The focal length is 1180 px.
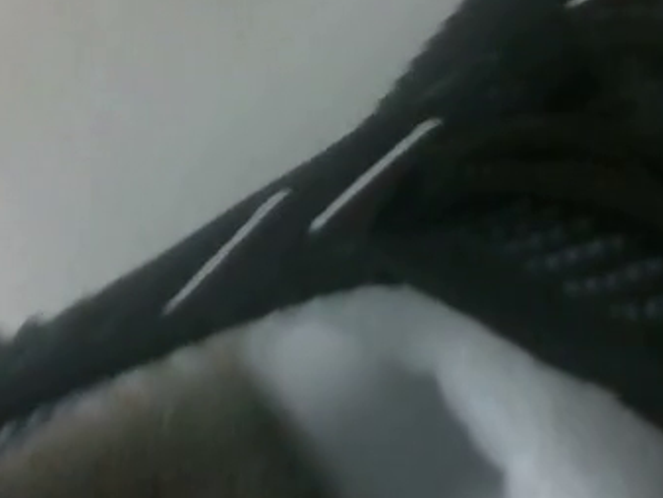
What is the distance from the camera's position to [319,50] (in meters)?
0.24

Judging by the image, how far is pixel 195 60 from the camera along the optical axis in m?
0.24

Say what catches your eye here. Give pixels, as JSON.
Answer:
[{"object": "shoe", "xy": [353, 225]}]

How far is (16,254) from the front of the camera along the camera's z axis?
231 millimetres

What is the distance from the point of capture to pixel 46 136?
0.23 meters

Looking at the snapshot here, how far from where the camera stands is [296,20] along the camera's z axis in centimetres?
24.1

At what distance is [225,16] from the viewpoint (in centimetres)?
24.0

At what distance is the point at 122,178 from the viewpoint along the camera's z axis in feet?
0.77

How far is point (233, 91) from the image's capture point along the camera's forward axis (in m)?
0.24
